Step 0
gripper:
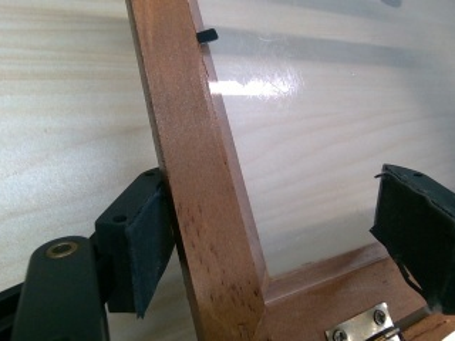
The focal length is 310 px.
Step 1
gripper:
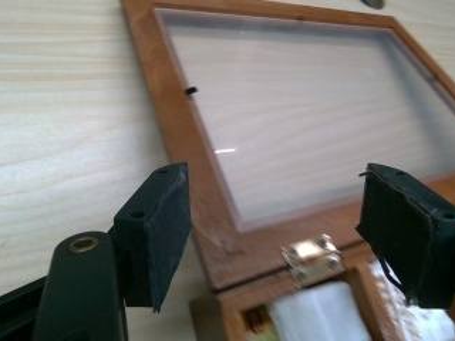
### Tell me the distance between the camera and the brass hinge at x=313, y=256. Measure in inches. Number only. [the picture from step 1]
4.9

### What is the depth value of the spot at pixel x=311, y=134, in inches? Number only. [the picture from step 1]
8.6

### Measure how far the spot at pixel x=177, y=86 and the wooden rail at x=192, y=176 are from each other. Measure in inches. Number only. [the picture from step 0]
1.1

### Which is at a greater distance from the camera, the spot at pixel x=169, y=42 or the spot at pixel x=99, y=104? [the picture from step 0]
spot at pixel x=99, y=104

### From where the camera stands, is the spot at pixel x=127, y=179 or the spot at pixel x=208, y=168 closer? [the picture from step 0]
spot at pixel x=208, y=168

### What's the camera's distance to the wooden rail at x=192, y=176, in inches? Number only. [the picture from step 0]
3.2

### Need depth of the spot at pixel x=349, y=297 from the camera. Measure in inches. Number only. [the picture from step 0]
3.2

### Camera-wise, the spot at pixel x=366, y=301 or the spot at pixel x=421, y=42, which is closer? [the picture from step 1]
spot at pixel x=366, y=301

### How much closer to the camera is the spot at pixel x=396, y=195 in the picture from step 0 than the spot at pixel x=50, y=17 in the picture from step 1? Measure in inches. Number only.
4.1

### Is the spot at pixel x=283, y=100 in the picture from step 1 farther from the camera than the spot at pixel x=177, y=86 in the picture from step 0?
Yes.

